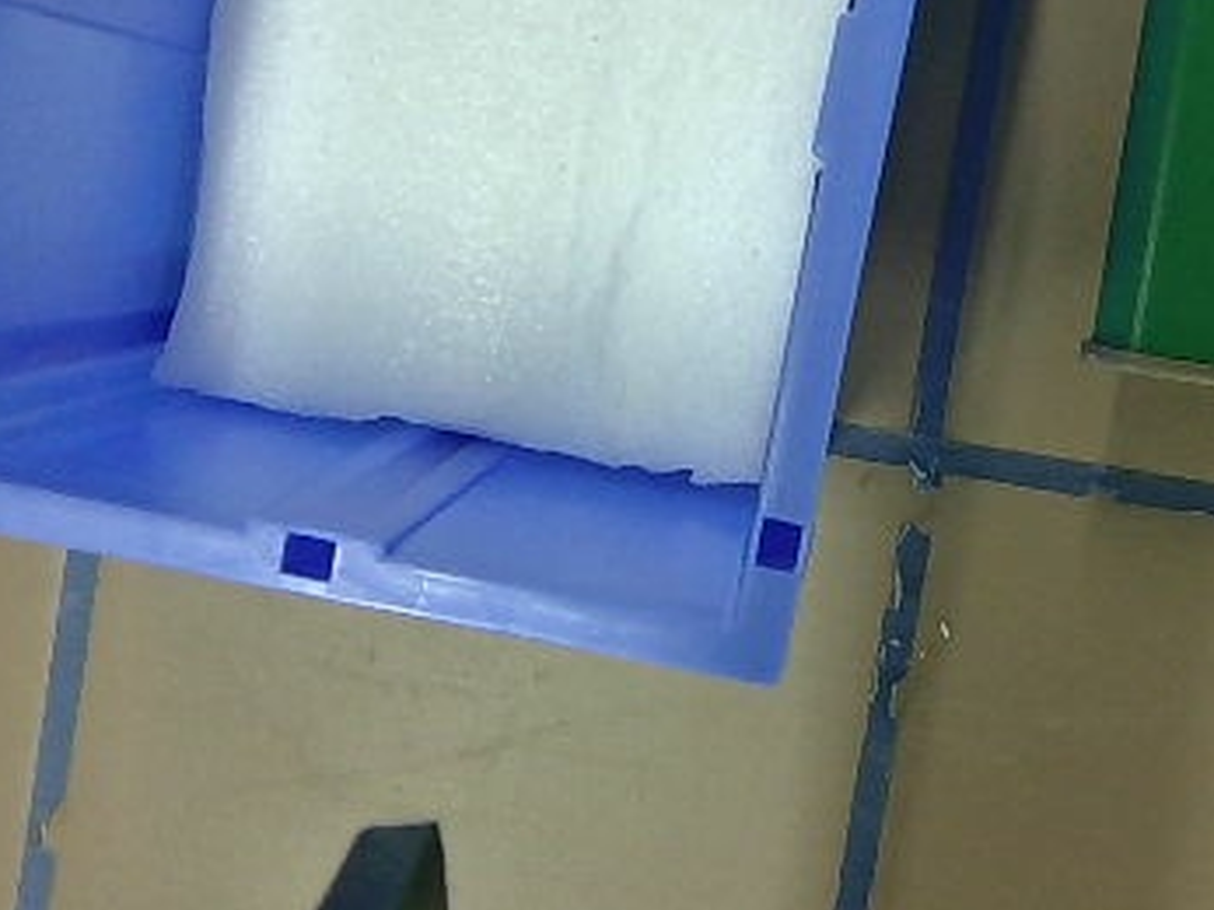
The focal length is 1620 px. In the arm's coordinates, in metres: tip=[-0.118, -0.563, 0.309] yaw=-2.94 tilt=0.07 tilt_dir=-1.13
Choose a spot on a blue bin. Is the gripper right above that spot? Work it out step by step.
Blue bin: at (12, 411)
Spot straight below the gripper: (865, 432)
Offset right in the picture: about -0.199 m
Offset up in the picture: about 0.019 m
Picture right, in the arm's axes = (cos(yaw), sin(yaw)) = (cos(-2.94), sin(-2.94)) = (-0.980, -0.200)
Picture up, in the arm's axes = (-sin(yaw), cos(yaw)) = (0.200, -0.980)
Move = offset right * picture right + offset up * picture up = -0.199 * (-0.980, -0.200) + 0.019 * (0.200, -0.980) = (0.199, 0.021) m
Goal = tip + move = (-0.118, -0.563) + (0.199, 0.021) = (0.081, -0.542) m
Distance to move = sqrt(0.199^2 + 0.021^2) = 0.200 m
Lined up (within 0.02 m)? 0.200 >= 0.02, so no
